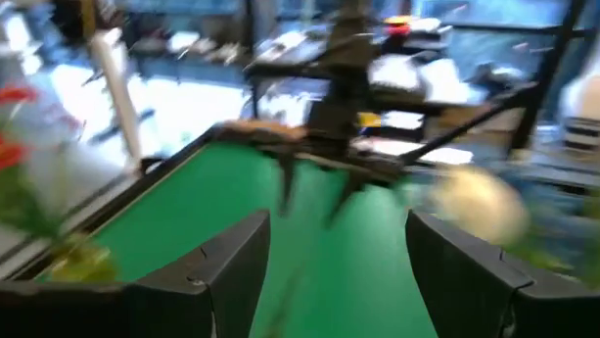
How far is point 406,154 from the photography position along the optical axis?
0.71m

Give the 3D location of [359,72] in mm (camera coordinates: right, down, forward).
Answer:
(62, -101, 330)

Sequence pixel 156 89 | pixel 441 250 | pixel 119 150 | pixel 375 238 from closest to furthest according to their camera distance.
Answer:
pixel 441 250, pixel 375 238, pixel 119 150, pixel 156 89

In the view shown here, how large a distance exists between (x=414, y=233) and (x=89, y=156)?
293.5cm

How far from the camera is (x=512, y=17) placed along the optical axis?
2.58 m

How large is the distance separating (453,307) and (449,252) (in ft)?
0.04

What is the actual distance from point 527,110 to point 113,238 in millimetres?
777

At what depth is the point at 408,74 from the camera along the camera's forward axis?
1188 millimetres

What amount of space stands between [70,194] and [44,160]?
62.3 centimetres

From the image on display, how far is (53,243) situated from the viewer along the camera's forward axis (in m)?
0.33

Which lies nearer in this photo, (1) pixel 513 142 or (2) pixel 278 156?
(2) pixel 278 156

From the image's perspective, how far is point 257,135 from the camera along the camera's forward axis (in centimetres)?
88.2

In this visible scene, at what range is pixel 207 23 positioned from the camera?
2.30 m

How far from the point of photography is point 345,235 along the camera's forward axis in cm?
56.8

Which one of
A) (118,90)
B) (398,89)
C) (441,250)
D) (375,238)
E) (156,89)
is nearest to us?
(441,250)

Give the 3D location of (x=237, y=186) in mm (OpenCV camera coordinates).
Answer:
(-135, 38, 689)

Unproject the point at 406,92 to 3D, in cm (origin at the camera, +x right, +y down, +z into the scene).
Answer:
(34.4, -24.6, 101.7)

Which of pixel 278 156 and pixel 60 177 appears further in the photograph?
pixel 60 177

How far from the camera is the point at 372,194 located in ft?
2.22

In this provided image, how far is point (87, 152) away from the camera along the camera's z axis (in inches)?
100.49

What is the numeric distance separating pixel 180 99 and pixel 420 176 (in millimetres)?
3336

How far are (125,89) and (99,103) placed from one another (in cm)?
164.0

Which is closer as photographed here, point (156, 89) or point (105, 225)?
point (105, 225)
